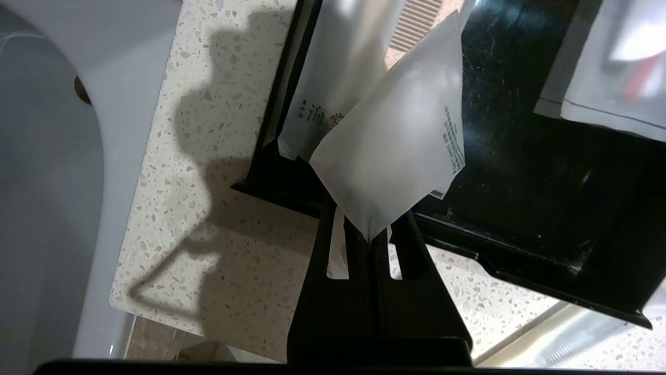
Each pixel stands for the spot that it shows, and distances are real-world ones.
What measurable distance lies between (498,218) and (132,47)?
0.403 m

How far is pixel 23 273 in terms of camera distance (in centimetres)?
84.8

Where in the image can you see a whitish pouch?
(395, 146)

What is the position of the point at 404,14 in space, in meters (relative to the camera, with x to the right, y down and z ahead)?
(0.035, -0.086, 0.168)

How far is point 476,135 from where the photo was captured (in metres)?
0.184

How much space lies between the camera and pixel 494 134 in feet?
0.603

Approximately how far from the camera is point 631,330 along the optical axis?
0.700ft

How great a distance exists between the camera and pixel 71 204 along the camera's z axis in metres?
0.792

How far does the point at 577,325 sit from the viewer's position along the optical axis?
21.3 centimetres

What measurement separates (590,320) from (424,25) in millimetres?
208

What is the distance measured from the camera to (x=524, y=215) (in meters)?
0.192

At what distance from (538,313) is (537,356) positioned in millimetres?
32

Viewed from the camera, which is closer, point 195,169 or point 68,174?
point 195,169

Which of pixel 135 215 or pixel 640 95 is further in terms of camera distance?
pixel 135 215

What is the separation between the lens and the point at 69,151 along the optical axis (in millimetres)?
758

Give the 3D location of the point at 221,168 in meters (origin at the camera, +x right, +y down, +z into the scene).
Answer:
(-0.065, -0.011, 0.195)

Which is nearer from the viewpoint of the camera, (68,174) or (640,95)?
(640,95)

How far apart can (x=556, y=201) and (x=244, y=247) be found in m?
0.182
